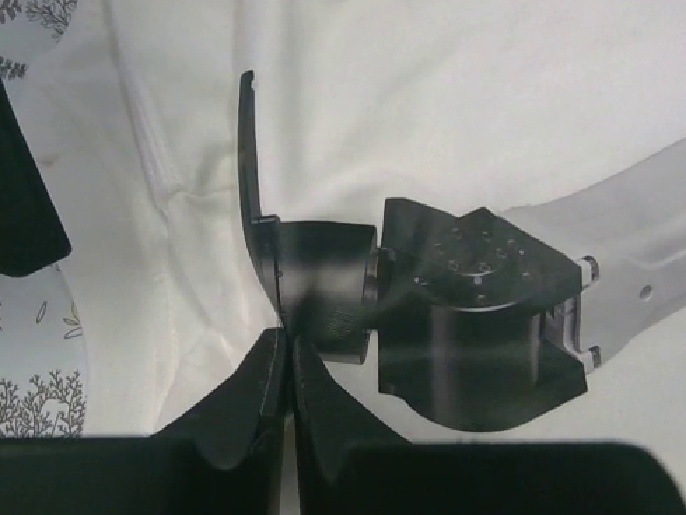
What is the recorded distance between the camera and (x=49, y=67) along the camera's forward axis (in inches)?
6.62

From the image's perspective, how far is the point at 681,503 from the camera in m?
0.03

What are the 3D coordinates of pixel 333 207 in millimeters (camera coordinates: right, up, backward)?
(-3, 15, -169)

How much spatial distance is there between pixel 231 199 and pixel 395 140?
0.174 feet

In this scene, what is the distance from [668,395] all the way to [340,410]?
127mm

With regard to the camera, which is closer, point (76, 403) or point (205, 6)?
point (76, 403)

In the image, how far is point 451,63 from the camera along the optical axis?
17.3cm

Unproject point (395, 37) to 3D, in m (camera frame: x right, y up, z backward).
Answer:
(0.016, 0.067, -0.173)

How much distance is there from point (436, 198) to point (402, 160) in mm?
15

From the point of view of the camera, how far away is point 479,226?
17.2 cm

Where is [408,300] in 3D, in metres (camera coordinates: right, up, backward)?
(0.019, -0.013, -0.165)

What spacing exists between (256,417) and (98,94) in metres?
0.13

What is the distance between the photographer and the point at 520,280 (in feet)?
0.55

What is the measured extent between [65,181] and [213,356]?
7.1cm

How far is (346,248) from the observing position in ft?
0.55

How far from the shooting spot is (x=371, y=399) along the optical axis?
0.526 feet

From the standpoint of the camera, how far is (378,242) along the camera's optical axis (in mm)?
171

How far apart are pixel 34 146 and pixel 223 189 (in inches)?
2.39

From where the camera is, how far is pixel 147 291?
0.535 ft
